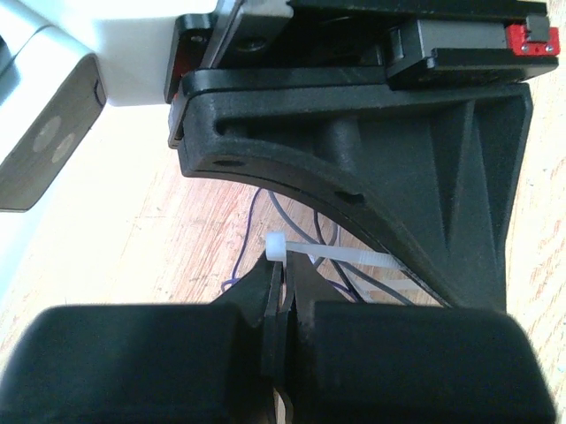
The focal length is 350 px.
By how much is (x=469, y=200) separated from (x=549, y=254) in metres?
0.075

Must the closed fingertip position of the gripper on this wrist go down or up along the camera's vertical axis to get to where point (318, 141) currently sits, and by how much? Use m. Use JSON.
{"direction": "up", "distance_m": 0.036}

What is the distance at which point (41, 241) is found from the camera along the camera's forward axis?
0.469 m

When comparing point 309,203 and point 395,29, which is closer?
point 395,29

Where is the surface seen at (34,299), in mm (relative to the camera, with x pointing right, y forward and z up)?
(-307, 423, -107)

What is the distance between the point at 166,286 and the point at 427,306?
28.7cm

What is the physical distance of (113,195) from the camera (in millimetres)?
399

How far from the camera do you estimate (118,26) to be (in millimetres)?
70

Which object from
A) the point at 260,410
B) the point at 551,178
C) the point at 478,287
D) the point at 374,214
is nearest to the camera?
the point at 260,410

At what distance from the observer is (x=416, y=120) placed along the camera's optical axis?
10.3cm

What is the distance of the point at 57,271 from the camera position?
16.32 inches

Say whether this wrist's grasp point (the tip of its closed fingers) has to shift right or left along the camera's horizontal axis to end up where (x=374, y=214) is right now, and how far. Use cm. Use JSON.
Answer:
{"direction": "right", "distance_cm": 3.1}

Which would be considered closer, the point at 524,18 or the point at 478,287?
the point at 524,18

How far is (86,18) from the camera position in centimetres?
6.8

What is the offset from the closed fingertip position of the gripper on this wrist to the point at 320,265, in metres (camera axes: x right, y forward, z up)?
(0.030, 0.067, -0.015)

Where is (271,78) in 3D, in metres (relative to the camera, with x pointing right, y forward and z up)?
(-0.002, 0.072, 0.028)

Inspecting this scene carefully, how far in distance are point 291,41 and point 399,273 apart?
146 mm

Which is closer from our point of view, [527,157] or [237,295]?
[237,295]

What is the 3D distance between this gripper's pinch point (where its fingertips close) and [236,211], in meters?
0.131

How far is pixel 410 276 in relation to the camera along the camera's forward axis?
0.118m

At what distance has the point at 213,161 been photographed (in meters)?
0.078

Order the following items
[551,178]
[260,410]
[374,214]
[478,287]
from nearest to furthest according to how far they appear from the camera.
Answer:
[260,410] < [374,214] < [478,287] < [551,178]

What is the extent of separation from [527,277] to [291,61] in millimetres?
148

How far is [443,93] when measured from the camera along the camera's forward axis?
9.0 centimetres

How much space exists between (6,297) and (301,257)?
529 millimetres

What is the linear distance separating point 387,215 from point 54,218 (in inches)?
19.95

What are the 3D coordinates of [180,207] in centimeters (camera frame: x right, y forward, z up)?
(-9.4, 31.8, 0.6)
